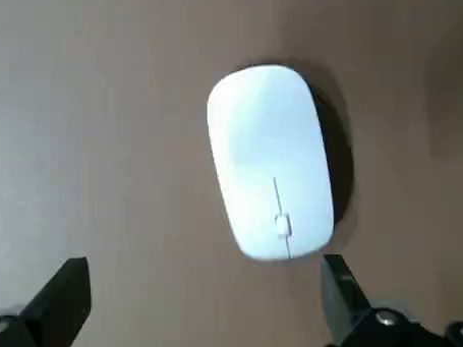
Is the white mouse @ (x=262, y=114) left or right of the gripper, and by how much? Right 2.5 cm.
In the robot's wrist image, does the tool tip move up or down to aim at the white mouse? Up.
